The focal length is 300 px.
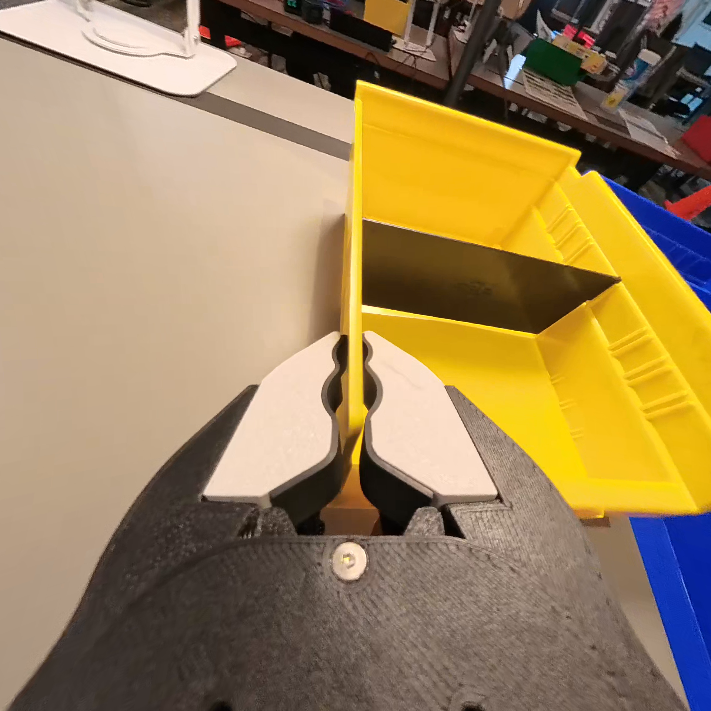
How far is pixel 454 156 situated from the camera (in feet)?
0.888

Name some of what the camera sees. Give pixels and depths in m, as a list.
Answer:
- yellow bin (481, 180): 0.286 m
- black divider (461, 281): 0.221 m

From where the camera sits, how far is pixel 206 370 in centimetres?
19.2

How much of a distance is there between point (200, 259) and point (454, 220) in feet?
0.816

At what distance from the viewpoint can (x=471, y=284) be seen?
0.732 ft

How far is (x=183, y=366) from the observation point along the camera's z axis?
18.9 cm

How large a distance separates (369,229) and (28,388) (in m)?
0.211

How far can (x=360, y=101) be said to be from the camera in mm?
230

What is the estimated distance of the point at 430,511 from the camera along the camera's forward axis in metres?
0.060

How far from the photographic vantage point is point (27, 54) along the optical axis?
316 millimetres

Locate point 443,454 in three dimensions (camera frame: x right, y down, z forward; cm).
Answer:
(2.1, 2.4, 7.3)

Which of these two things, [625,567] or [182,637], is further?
[625,567]

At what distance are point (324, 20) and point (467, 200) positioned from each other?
1549 millimetres

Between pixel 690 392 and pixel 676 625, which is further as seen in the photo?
pixel 676 625

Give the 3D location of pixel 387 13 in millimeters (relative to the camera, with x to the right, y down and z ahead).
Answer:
(143, -1528, 1332)

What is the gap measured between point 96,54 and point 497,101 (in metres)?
1.558

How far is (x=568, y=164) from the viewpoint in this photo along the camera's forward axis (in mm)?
275

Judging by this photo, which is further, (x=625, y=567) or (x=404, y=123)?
(x=404, y=123)
